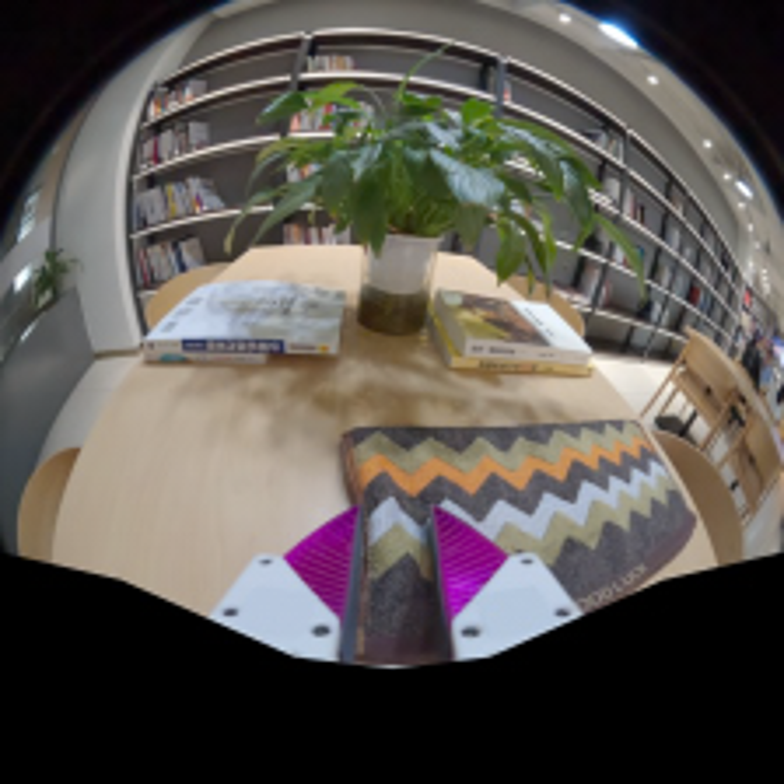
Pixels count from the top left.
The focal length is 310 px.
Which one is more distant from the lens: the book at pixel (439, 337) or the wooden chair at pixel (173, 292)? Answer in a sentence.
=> The farther one is the wooden chair.
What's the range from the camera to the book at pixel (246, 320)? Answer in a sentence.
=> It's about 0.329 m away.
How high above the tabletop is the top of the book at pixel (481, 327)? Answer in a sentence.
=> It reaches 0.044 m.
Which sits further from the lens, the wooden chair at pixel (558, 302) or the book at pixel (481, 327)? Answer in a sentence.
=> The wooden chair is further away.
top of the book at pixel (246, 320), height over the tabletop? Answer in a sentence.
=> Its top is 0.039 m up.
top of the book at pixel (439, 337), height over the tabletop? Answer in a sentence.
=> Its top is 0.017 m up.
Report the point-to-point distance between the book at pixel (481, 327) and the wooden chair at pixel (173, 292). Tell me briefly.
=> Close to 0.681 m.
